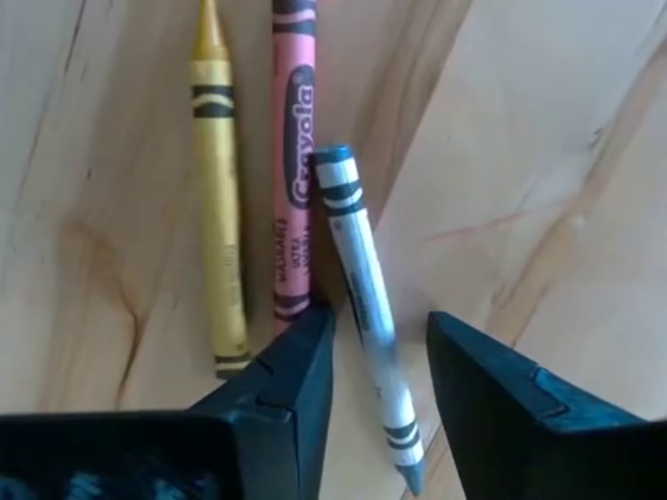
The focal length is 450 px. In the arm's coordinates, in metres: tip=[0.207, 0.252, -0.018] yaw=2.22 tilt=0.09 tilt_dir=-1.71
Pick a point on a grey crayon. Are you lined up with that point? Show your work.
Grey crayon: pixel (364, 297)
Spot straight below the gripper: (391, 327)
Error right in the picture: about -0.006 m
Error up in the picture: about 0.013 m
Picture right, in the arm's axes = (cos(yaw), sin(yaw)) = (cos(2.22), sin(2.22)) = (-0.605, 0.797)
Picture up, in the arm's axes = (-sin(yaw), cos(yaw)) = (-0.797, -0.605)
Move = error right * picture right + error up * picture up = -0.006 * (-0.605, 0.797) + 0.013 * (-0.797, -0.605) = (-0.007, -0.013) m
New position = tip + move = (0.207, 0.252) + (-0.007, -0.013) = (0.200, 0.239) m
Distance to move = sqrt((-0.007)^2 + (-0.013)^2) = 0.015 m
Lined up (within 0.02 m)? 0.015 < 0.02, so yes
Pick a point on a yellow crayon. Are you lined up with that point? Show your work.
Yellow crayon: pixel (217, 195)
Spot straight below the gripper: (391, 327)
Error right in the picture: about -0.035 m
Error up in the picture: about 0.034 m
Picture right, in the arm's axes = (cos(yaw), sin(yaw)) = (cos(2.22), sin(2.22)) = (-0.605, 0.797)
Picture up, in the arm's axes = (-sin(yaw), cos(yaw)) = (-0.797, -0.605)
Move = error right * picture right + error up * picture up = -0.035 * (-0.605, 0.797) + 0.034 * (-0.797, -0.605) = (-0.006, -0.048) m
New position = tip + move = (0.207, 0.252) + (-0.006, -0.048) = (0.201, 0.204) m
Distance to move = sqrt((-0.006)^2 + (-0.048)^2) = 0.048 m
Lined up (within 0.02 m)? 0.048 >= 0.02, so no
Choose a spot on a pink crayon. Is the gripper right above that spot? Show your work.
Pink crayon: pixel (293, 165)
Spot straight below the gripper: (391, 327)
Error right in the picture: about -0.020 m
Error up in the picture: about 0.039 m
Picture right, in the arm's axes = (cos(yaw), sin(yaw)) = (cos(2.22), sin(2.22)) = (-0.605, 0.797)
Picture up, in the arm's axes = (-sin(yaw), cos(yaw)) = (-0.797, -0.605)
Move = error right * picture right + error up * picture up = -0.020 * (-0.605, 0.797) + 0.039 * (-0.797, -0.605) = (-0.019, -0.040) m
New position = tip + move = (0.207, 0.252) + (-0.019, -0.040) = (0.188, 0.212) m
Distance to move = sqrt((-0.019)^2 + (-0.040)^2) = 0.044 m
Lined up (within 0.02 m)? 0.044 >= 0.02, so no
